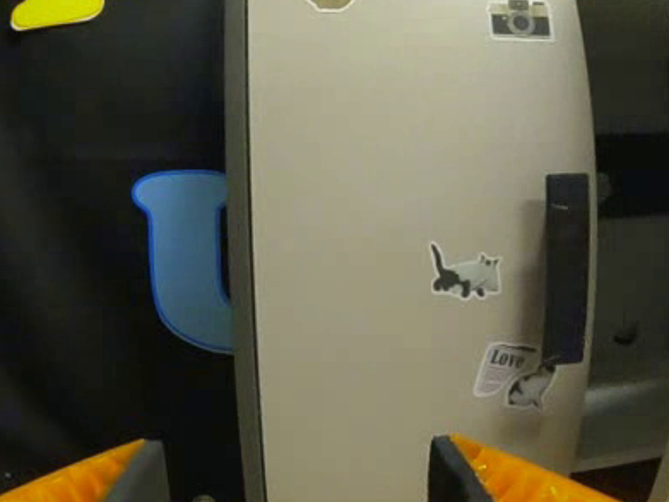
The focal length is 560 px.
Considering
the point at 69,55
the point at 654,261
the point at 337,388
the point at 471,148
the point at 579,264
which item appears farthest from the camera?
the point at 69,55

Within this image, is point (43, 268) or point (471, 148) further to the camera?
point (43, 268)

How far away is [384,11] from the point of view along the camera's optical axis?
0.365 metres

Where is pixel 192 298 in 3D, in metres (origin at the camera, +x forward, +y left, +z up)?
(0.798, 0.211, -0.084)

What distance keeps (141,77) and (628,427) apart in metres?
0.831

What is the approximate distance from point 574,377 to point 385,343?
15.3 cm

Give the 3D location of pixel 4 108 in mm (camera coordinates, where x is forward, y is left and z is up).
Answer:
(762, 549, 257)

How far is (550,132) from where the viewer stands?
0.367 meters

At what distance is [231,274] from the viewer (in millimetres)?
398

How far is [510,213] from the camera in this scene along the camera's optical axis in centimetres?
37.8

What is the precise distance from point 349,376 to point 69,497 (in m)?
0.309

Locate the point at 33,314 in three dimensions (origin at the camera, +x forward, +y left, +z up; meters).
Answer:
(0.809, 0.495, -0.132)

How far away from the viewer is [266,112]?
380 millimetres

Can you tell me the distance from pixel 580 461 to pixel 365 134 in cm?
37.8

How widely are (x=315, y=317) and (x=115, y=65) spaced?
0.613m

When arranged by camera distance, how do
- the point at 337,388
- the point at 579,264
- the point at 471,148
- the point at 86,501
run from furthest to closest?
1. the point at 337,388
2. the point at 471,148
3. the point at 579,264
4. the point at 86,501

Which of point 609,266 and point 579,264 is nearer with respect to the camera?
point 579,264

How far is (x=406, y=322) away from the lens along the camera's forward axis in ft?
1.300

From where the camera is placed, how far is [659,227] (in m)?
0.652

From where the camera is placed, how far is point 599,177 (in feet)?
2.124

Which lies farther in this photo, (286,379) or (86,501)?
(286,379)

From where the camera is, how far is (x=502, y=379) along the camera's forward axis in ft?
1.301

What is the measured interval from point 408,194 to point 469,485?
283 mm
